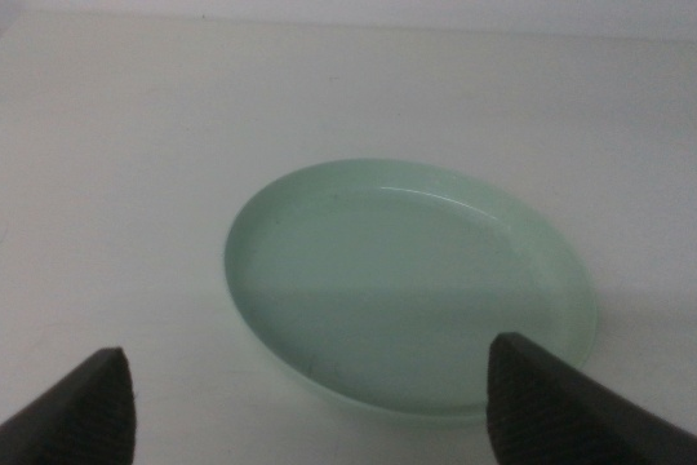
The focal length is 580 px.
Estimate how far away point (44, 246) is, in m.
0.31
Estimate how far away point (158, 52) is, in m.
0.52
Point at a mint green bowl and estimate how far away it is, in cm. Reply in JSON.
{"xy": [393, 262], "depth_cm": 31.6}
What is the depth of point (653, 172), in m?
0.41
